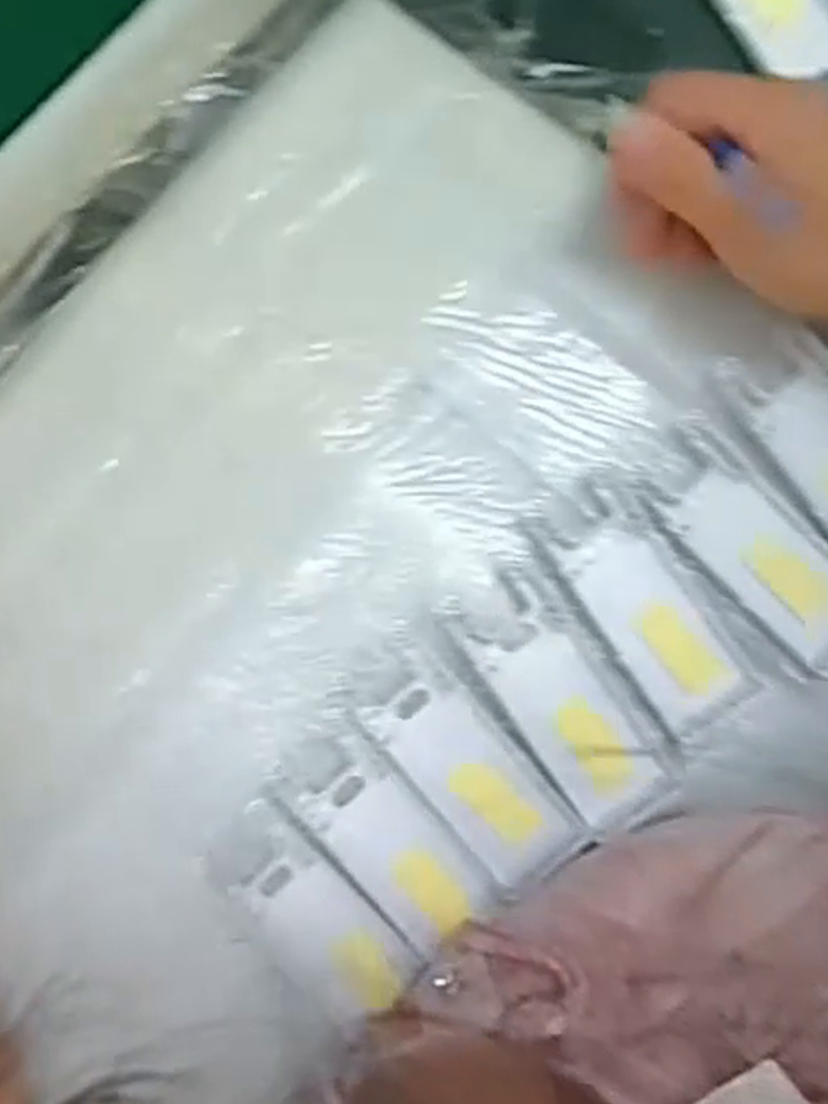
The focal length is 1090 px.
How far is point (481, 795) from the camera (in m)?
0.406
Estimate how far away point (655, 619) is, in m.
0.407
